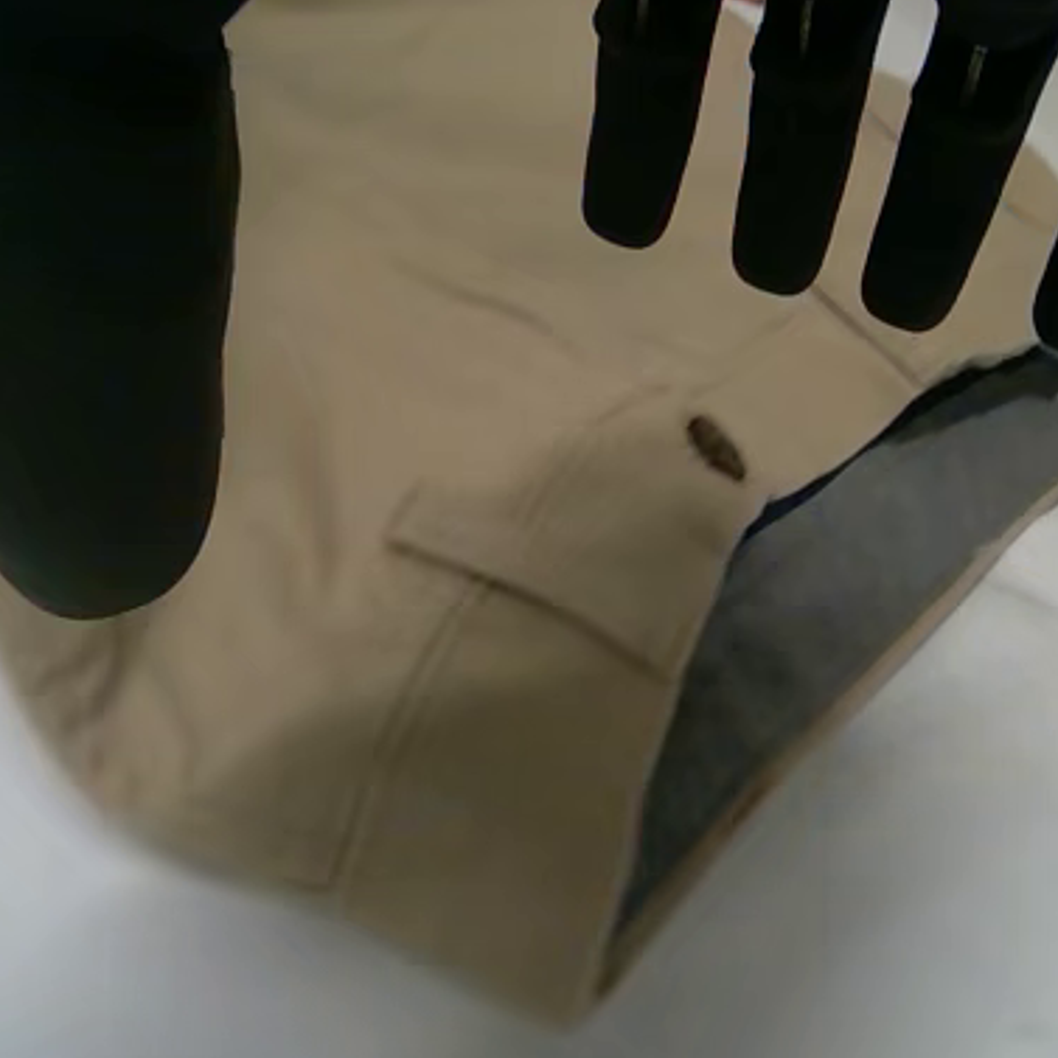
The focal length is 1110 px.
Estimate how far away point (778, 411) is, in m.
0.300
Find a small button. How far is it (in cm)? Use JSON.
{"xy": [714, 447], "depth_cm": 27.7}
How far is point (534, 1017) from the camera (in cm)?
16.7
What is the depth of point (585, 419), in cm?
27.0
